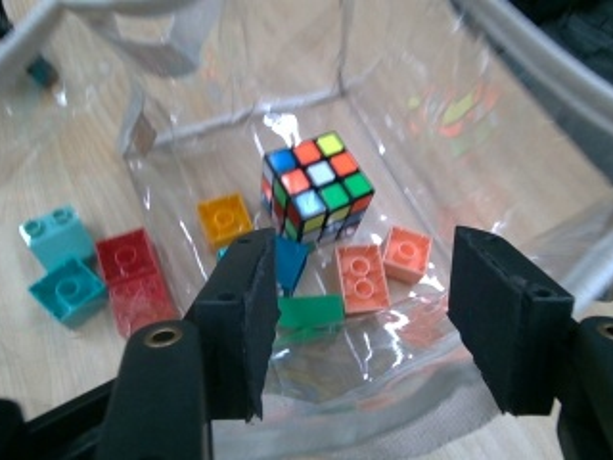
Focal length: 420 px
[INFO] depth to the surface at (541, 439): 11 in
[INFO] camera range to the surface at (610, 261): 4 in
[INFO] the surface at (25, 434) depth: 2 in
[INFO] the surface at (167, 140) camera depth: 13 in
[INFO] farthest of the surface at (531, 301) and the surface at (10, 393): the surface at (10, 393)
